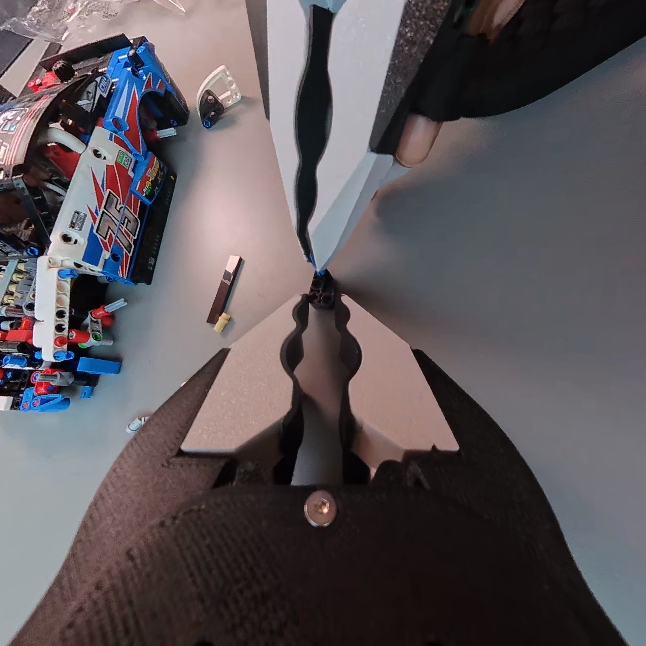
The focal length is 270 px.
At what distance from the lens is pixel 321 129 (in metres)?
0.118

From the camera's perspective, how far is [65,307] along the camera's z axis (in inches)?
6.37

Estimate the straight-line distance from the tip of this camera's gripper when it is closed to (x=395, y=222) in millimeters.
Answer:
63

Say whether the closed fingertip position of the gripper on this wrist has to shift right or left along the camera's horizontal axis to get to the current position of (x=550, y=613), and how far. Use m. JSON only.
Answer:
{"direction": "right", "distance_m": 0.033}

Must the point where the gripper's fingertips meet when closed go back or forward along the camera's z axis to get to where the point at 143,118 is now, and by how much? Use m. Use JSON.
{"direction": "forward", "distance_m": 0.069}

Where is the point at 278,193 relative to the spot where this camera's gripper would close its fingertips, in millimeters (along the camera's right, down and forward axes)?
(-31, -76, 37)

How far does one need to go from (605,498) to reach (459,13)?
0.170m

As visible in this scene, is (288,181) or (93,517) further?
(288,181)

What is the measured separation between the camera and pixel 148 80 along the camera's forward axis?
7.95 inches

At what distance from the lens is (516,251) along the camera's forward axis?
0.140 m

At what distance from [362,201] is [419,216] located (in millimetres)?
63

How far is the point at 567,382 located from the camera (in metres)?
0.119

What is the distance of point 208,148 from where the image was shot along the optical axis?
221mm

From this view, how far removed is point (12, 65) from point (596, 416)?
0.707 meters

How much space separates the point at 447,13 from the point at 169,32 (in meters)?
0.376

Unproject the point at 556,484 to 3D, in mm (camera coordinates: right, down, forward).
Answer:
(95, 65, 110)

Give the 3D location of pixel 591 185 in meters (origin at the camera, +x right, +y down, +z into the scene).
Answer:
(0.138, -0.071, 0.139)

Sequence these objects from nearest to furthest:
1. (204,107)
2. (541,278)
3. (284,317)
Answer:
(284,317) < (541,278) < (204,107)

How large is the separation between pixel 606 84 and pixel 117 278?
12.58 inches

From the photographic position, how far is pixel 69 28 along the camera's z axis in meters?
0.306

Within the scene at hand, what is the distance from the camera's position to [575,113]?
0.499 feet

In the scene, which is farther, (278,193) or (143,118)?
(143,118)

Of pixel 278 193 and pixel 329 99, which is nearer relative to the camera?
pixel 329 99

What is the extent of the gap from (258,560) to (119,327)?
0.202m

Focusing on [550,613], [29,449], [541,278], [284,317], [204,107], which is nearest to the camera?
[550,613]

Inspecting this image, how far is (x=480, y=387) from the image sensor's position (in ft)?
0.415

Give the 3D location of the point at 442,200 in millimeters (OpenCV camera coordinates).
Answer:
(70, -72, 158)
